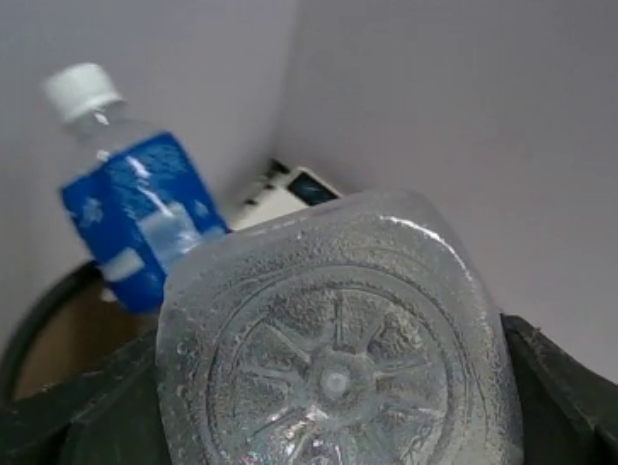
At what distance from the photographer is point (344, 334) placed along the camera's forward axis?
0.119m

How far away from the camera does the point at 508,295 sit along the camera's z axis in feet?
2.158

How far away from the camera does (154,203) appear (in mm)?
308

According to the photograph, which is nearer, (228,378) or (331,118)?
(228,378)

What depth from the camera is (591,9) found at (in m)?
0.432

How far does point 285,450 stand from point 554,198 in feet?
1.585

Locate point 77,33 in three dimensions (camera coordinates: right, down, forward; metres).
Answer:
(-0.128, -0.111, 0.389)

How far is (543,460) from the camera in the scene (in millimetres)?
98

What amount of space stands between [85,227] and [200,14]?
0.718 feet

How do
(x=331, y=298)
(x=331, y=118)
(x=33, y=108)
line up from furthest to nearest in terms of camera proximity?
(x=331, y=118) → (x=33, y=108) → (x=331, y=298)

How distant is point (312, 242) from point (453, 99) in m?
0.462

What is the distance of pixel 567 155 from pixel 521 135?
41mm

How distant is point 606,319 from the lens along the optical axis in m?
0.594

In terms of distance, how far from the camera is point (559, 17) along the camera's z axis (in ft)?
1.477

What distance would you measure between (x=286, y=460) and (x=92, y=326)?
27.8 cm

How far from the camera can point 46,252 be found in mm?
502

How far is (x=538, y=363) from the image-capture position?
106 millimetres

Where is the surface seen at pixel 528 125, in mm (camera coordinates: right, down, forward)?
(175, -86, 521)

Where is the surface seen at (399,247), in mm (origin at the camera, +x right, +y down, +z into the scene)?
(16, 3, 120)

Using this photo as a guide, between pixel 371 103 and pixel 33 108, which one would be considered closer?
pixel 33 108

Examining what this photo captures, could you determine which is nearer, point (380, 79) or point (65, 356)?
point (65, 356)

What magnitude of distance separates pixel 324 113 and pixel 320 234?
556mm

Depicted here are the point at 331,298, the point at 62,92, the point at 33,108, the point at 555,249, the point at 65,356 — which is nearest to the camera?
the point at 331,298
